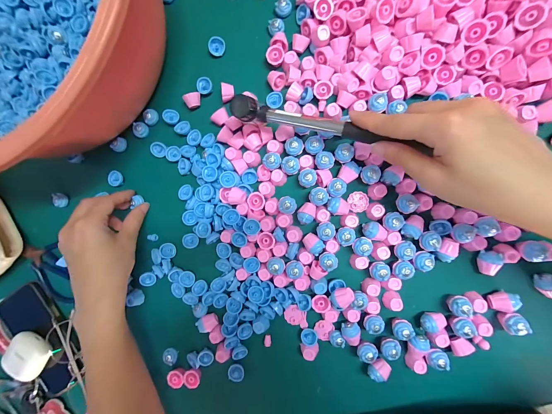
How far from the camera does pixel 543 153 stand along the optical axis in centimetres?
15.3

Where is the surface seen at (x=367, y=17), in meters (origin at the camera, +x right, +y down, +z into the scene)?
(0.093, -0.193, 0.246)

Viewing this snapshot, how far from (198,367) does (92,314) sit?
0.14 m

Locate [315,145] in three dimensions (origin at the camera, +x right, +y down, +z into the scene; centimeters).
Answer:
(4.2, -6.6, 25.9)

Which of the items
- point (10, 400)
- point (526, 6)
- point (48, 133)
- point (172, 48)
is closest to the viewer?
point (48, 133)

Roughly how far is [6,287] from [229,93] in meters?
0.41

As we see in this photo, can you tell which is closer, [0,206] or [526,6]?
[526,6]

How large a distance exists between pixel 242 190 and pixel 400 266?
191 mm

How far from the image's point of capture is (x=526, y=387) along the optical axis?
256 mm

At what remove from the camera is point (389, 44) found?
0.24m

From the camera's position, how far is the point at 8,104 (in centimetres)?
30.3

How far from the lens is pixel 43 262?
0.33 m

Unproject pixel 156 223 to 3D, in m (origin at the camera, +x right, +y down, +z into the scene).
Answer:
(-0.154, 0.021, 0.310)

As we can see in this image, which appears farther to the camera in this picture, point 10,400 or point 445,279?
point 10,400

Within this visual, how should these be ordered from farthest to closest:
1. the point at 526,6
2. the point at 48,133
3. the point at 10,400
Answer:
1. the point at 10,400
2. the point at 526,6
3. the point at 48,133

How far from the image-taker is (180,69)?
30.5cm

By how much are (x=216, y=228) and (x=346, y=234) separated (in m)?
0.15

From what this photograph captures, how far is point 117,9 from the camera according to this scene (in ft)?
0.56

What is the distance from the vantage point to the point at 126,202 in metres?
0.30

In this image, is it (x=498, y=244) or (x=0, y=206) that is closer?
(x=498, y=244)

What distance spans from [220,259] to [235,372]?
137 millimetres

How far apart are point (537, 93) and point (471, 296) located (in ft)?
0.69

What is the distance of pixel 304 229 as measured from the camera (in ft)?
0.94
